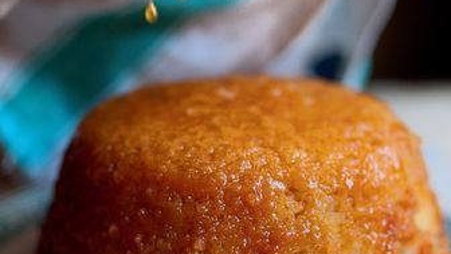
Input: what is distance of the glazed cake crust to the camera
A rough figure will do.
Output: 18 in
Input: please estimate depth for the spot at column 3, row 92
A rough figure will do.
Output: 25 in
Input: What's the camera depth reading for the spot at column 361, row 139? A rough figure will do.
Output: 19 in
Input: Is the spot at column 168, row 6 in front of the spot at column 234, row 93, as seen from the camera? (yes/no)
Output: No
Input: Distance of the spot at column 234, row 93 relative to the glazed cake crust at column 244, row 243? A rough figure will do.
Output: 3 in
Input: Please determine how far apart the spot at column 168, row 6 and the spot at column 361, row 139 are. A rough figure will do.
Output: 7 in
